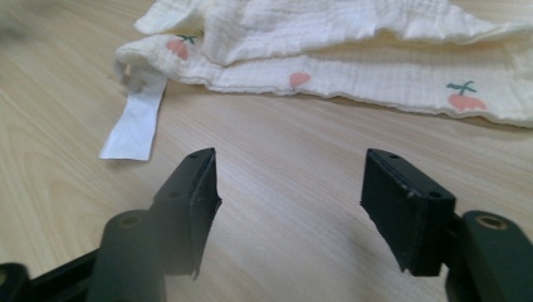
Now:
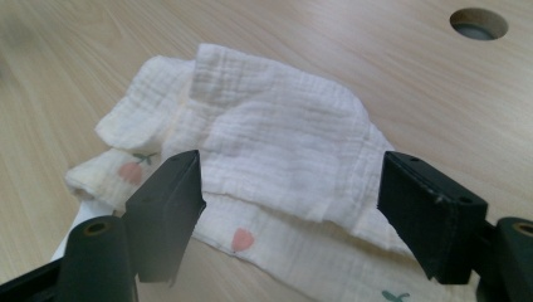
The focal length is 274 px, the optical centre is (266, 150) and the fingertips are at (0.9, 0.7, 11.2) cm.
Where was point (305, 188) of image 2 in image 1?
[349, 21]
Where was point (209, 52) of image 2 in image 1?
out of view
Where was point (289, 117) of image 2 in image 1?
out of view
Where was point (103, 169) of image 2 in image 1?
[152, 41]
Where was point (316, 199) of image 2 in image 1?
[362, 24]
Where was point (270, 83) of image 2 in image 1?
out of view
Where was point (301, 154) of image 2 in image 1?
[334, 7]
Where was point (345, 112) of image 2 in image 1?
out of view
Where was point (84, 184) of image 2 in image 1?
[137, 49]
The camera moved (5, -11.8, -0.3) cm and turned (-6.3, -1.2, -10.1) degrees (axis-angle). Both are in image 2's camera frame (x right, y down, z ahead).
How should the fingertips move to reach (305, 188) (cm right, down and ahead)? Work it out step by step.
Match in image 1: (349, 21)
Lens distortion: small
Corrected for the turn = (349, 21) rotated by (6.3, 1.2, 10.1) degrees = (386, 0)
Shift in y = 0 − 188 = -188 px
Pixels from centre = 0 − 150 = -150 px
Depth = (focal length × move down − pixels from centre × move ahead) ÷ shift = (274 × (-11.8) − (-150) × (-0.3)) ÷ (-188) = (-3233.2 − 45) ÷ (-188) = -3278.2 ÷ (-188) = 17.4 cm
Right of the camera = (x − centre x) × depth ÷ focal length = (305 − 266) × 17.4 ÷ 274 = 2.5 cm
Down from the camera = (y − centre y) × depth ÷ focal length = (188 − 150) × 17.4 ÷ 274 = 2.4 cm
From the fingertips = (right, down, depth) − fingertips = (2.5, 2.4, 17.4) − (0.9, 0.7, 11.2) = (1.6, 1.7, 6.2) cm
Between the fingers? no
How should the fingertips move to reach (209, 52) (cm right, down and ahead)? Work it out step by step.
Match in image 1: out of view, so can't triangulate
Depth by eye ≈ 19.9 cm
Right of the camera = (x − centre x) × depth ÷ focal length = (209 − 266) × 19.9 ÷ 274 = -4.1 cm
Down from the camera = (y − centre y) × depth ÷ focal length = (52 − 150) × 19.9 ÷ 274 = -7.1 cm
From the fingertips = (right, down, depth) − fingertips = (-4.1, -7.1, 19.9) − (0.9, 0.7, 11.2) = (-5.0, -7.8, 8.7) cm
Between the fingers? no
